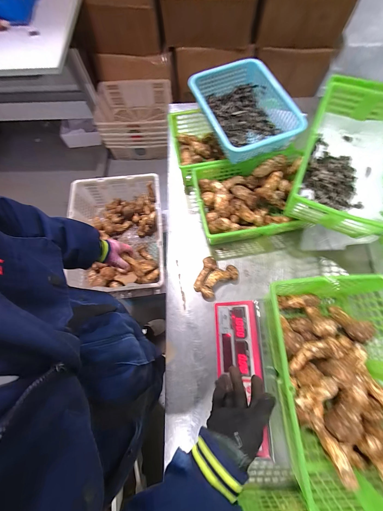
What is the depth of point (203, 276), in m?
0.570
